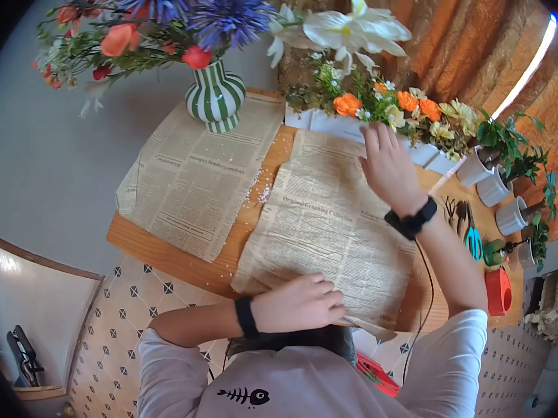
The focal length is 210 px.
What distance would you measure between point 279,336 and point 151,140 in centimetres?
64.7

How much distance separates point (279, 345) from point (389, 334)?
0.943ft

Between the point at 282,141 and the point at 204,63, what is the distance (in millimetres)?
354

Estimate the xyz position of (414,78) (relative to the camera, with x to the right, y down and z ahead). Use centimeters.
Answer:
(67.9, -66.9, 76.7)

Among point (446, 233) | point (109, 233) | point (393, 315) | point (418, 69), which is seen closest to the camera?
point (446, 233)

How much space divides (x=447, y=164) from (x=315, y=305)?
583 millimetres

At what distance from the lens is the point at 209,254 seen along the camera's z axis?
409 millimetres

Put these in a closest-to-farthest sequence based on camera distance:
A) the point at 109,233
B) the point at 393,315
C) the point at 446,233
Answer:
the point at 446,233
the point at 393,315
the point at 109,233

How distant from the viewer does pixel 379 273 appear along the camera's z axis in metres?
0.393

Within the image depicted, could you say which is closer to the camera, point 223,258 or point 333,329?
point 223,258

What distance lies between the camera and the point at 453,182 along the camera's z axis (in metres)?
0.491

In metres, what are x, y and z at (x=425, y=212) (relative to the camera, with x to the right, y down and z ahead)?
(0.219, 0.004, 0.266)

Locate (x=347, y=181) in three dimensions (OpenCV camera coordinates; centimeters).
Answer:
(15.8, -6.4, 47.4)

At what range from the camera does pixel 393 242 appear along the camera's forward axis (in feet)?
1.368

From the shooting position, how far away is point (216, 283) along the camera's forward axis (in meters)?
0.394

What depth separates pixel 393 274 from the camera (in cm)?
39.0

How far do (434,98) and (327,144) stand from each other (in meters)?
0.759

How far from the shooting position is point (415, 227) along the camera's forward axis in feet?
0.933

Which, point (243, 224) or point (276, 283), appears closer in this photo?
point (276, 283)

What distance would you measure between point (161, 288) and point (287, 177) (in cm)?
114.7

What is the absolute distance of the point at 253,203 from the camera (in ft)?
1.501

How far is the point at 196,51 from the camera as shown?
0.559 feet

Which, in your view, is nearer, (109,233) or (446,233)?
(446,233)
